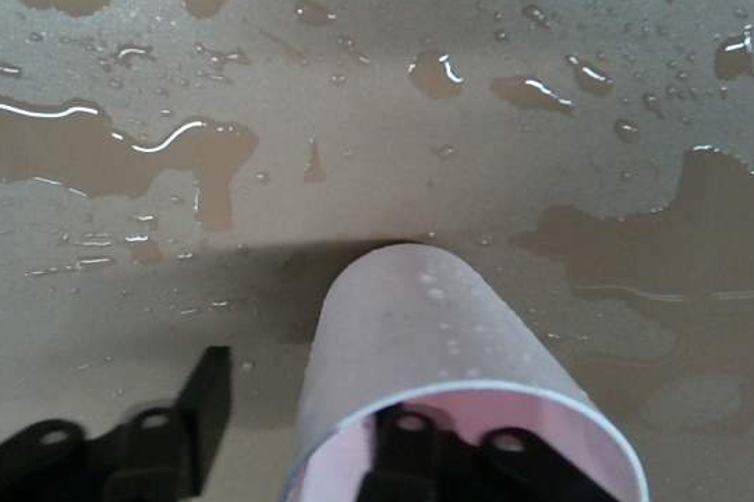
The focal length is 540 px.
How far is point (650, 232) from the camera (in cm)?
18.1
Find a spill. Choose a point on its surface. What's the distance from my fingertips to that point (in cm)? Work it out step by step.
Where the fingertips would meet: at (296, 398), depth ≈ 16.4 cm
Spill: at (526, 91), depth ≈ 16.4 cm
Ahead = object depth - fingertip depth = 16.4 - 16.4 = 0.0 cm
Right of the fingertips ≈ 7.0 cm
Down from the fingertips ≈ -9.4 cm
Straight-line distance = √(ahead² + right² + down²) = √(0.0² + 7.0² + (-9.4)²) = 11.7 cm
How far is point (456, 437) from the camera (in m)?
0.119
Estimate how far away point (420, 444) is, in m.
0.111
